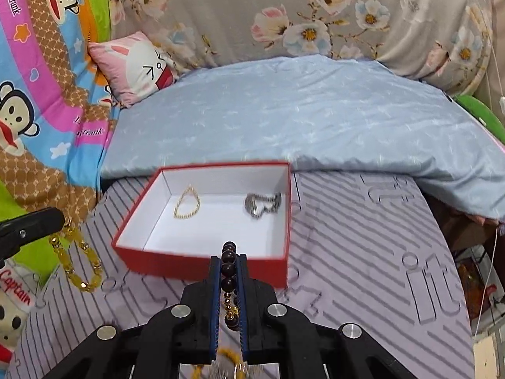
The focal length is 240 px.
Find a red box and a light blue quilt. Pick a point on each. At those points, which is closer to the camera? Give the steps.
Red box: at (159, 244), depth ≈ 37.3 cm
Light blue quilt: at (317, 112), depth ≈ 55.9 cm
Comparison: 37.3 < 55.9
Answer: red box
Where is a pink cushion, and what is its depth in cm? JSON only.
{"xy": [135, 68], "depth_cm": 84.4}
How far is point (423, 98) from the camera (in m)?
0.618
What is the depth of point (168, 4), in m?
0.797
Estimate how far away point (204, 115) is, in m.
0.643
